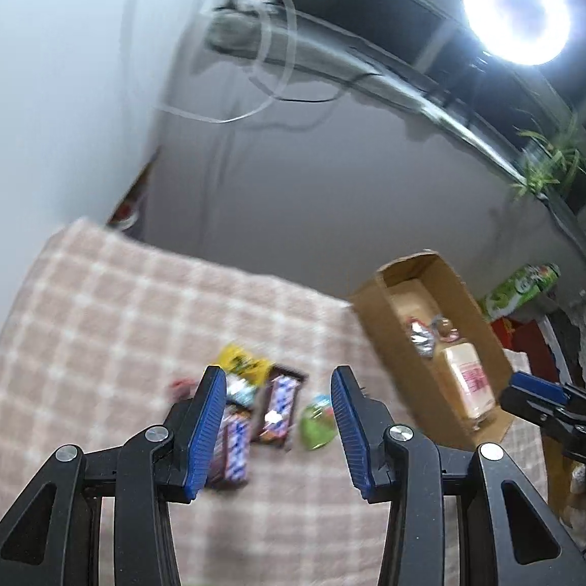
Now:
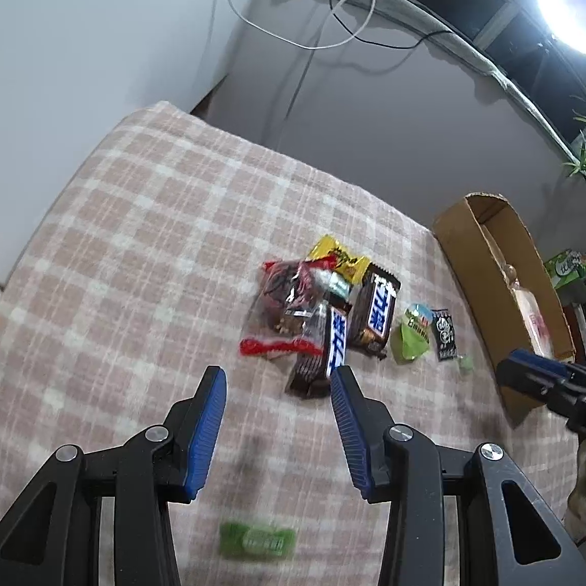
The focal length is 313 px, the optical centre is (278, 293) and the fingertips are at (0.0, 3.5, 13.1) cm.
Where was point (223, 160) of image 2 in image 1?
[134, 280]
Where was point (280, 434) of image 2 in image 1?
[198, 521]
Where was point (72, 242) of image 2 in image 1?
[20, 373]
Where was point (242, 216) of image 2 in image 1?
[153, 336]
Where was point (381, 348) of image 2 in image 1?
[284, 444]
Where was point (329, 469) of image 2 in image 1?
[246, 546]
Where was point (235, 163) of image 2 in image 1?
[144, 281]
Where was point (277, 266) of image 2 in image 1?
[183, 384]
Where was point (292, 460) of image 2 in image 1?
[213, 539]
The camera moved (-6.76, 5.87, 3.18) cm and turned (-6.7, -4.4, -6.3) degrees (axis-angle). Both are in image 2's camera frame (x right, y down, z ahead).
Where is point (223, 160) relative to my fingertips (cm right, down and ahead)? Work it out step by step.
Same point in image 1: (134, 280)
Lens distortion: too large to triangulate
Estimated depth ≈ 26.5 cm
Right of the camera ≈ -5.0 cm
Down from the camera ≈ -12.1 cm
From the fingertips = (right, down, depth) - fingertips = (-5.0, -12.1, 26.5) - (0.0, 3.5, 13.1) = (-5.0, -15.6, 13.4) cm
Between the fingers? no
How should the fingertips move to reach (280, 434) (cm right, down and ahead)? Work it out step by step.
Same point in image 1: (198, 521)
Lens distortion: too large to triangulate
Estimated depth ≈ 19.0 cm
Right of the camera ≈ 0.1 cm
Down from the camera ≈ 9.2 cm
From the fingertips = (right, down, depth) - fingertips = (0.1, 9.2, 19.0) - (0.0, 3.5, 13.1) = (0.1, 5.7, 5.9) cm
Between the fingers? no
